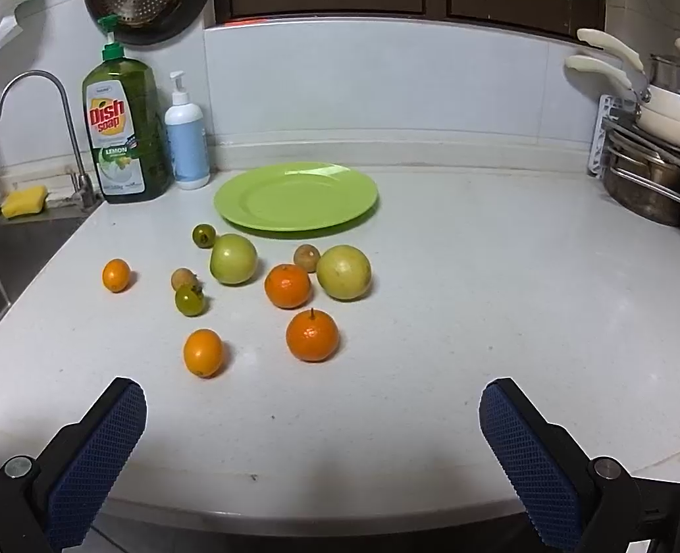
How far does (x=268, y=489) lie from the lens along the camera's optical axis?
0.23m

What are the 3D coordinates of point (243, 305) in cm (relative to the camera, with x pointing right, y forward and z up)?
(-9.0, 37.5, -2.7)

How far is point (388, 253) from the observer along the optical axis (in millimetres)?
450

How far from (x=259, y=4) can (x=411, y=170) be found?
1.293 ft

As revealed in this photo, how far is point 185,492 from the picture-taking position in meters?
0.22

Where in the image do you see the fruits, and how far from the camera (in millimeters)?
(288, 286), 355 millimeters

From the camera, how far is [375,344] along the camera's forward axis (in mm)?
334

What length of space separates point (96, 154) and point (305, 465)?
0.54 m

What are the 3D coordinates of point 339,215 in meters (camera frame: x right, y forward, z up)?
(-0.001, 0.496, 0.075)

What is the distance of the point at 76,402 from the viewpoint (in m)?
0.27

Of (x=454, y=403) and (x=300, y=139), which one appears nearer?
(x=454, y=403)

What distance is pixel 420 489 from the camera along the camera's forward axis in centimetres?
22.7

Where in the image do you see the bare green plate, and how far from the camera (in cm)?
(296, 197), 56.1 cm

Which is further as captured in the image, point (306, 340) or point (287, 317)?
point (287, 317)

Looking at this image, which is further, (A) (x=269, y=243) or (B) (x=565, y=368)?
(A) (x=269, y=243)

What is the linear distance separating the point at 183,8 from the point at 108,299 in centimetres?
44.6

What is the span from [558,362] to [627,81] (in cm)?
54.3

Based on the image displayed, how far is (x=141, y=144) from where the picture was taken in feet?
1.72

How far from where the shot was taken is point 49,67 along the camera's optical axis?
1.721 ft
